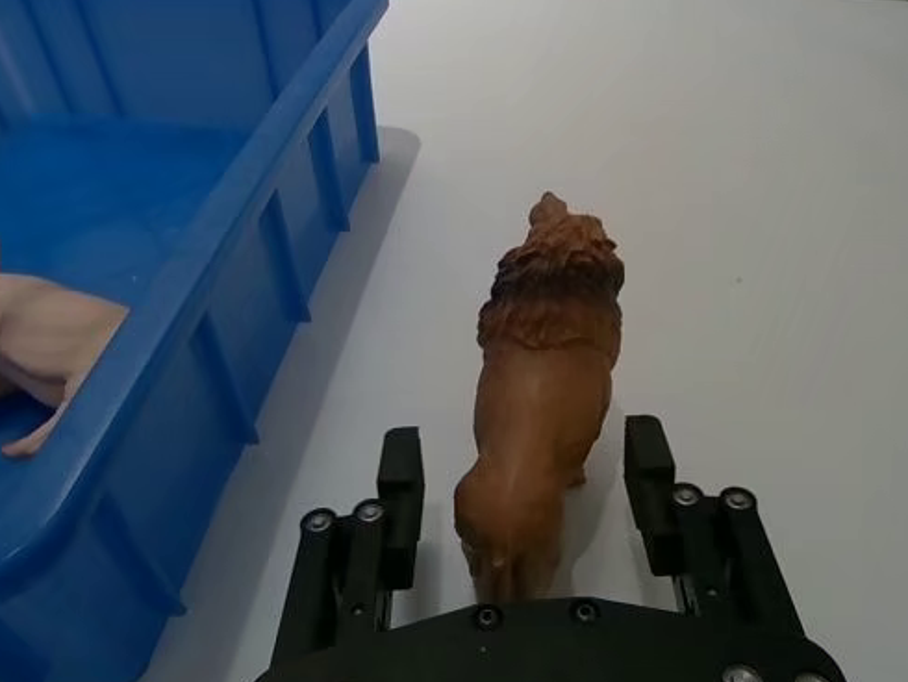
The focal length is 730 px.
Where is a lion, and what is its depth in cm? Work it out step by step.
Location: (554, 319)
Edges: (477, 391), (607, 412)
Apparent size = √((607 - 477)² + (412 - 391)²) = 132 px
Physical size ≈ 2.9 cm
Distance = focal length · physical size / apparent size = 730 · 2.9 / 132 = 16.0 cm
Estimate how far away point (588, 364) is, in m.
0.160
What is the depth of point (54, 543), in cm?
11.0
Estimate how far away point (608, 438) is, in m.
0.209
